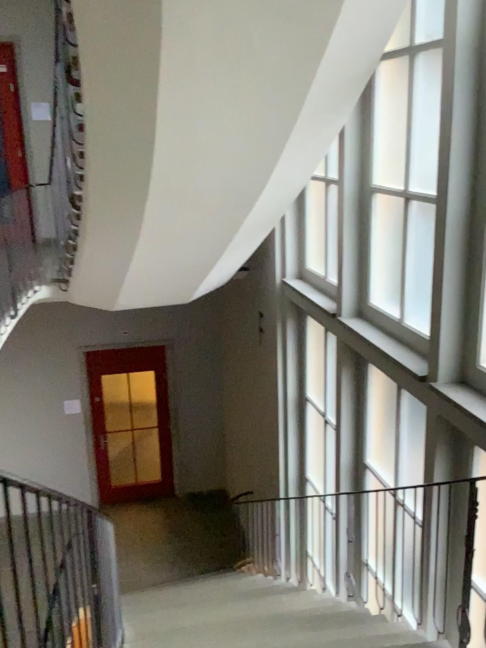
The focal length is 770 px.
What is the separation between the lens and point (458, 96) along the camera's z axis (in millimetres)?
3888

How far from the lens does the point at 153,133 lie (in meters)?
4.22

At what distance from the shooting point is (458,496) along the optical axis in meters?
3.61

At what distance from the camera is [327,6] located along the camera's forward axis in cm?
342

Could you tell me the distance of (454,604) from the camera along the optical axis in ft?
11.4

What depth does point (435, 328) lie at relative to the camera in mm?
4173

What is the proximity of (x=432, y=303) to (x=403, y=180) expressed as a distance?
2.28ft

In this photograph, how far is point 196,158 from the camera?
181 inches

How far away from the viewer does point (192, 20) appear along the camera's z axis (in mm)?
3403

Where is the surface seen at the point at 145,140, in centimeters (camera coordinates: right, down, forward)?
(-53, -100, 429)

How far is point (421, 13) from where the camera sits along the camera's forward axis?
3.83m

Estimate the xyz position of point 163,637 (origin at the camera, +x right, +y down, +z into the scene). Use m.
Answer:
(-0.45, 1.77, 4.29)

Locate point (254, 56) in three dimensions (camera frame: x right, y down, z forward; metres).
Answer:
(0.06, -1.25, 3.68)
